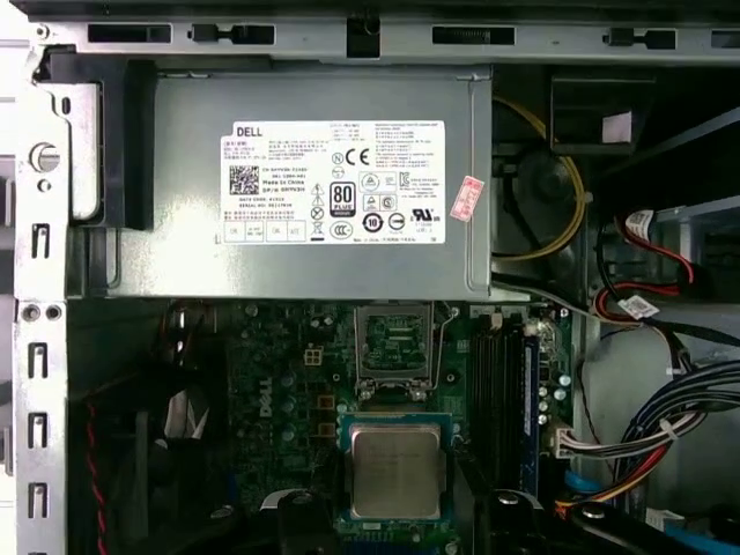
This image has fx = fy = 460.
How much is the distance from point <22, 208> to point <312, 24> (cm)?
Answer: That's roughly 11.0 centimetres.
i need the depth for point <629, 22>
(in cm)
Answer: Looks like 14.8 centimetres.
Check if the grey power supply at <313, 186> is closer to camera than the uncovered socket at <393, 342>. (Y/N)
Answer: Y.
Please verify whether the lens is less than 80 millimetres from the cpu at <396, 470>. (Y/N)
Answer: N.
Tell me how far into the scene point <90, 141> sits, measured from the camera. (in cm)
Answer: 14.5 centimetres or so.
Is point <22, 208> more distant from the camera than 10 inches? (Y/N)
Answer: N.
